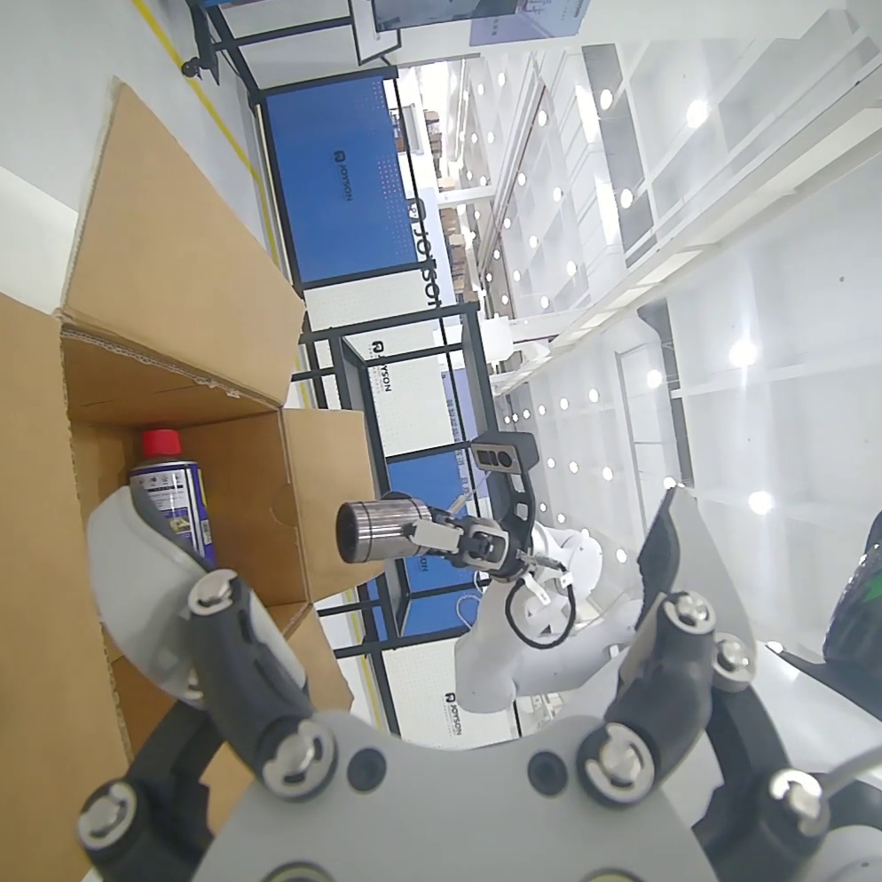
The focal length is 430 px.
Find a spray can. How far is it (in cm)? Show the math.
Location: (173, 482)
Edges: (142, 437), (213, 554)
Apparent span = sqrt((213 - 142)^2 + (554 - 437)^2) = 137 px
Actual span: about 14.1 cm
Distance from the camera = focal length * actual span / apparent span = 430 * 14.1 / 137 = 44.3 cm
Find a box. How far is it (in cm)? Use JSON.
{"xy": [177, 326], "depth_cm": 26.7}
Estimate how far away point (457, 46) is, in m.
3.064
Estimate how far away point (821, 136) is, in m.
3.185
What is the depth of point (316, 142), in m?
3.215
